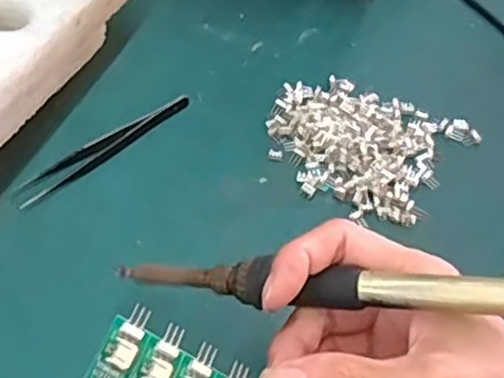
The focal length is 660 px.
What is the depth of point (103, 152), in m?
0.39
